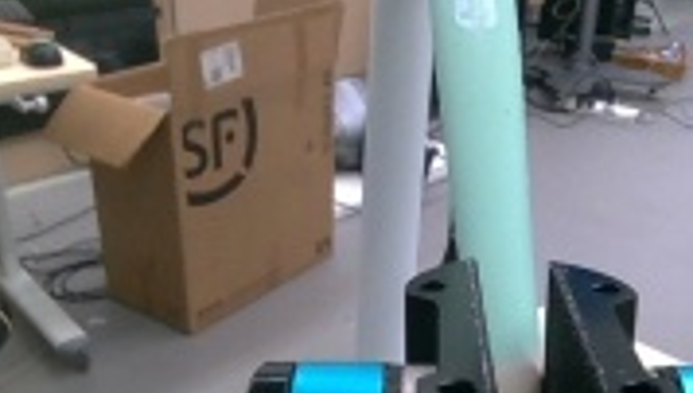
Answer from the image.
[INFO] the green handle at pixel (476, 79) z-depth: 0.13 meters.
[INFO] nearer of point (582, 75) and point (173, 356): Point (173, 356).
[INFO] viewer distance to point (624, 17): 4.34 meters.
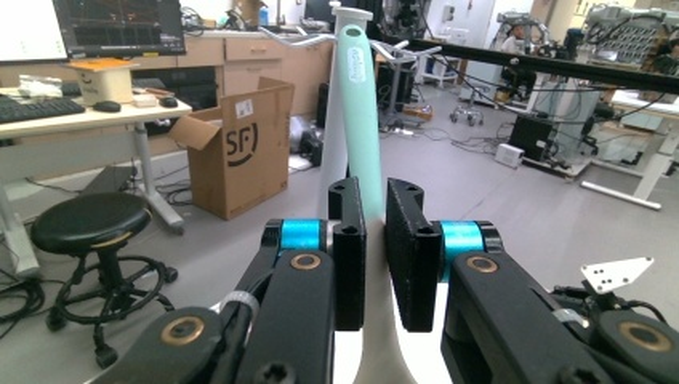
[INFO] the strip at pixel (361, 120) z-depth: 0.13 meters.
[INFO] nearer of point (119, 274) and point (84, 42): Point (119, 274).
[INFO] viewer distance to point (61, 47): 1.36 meters.
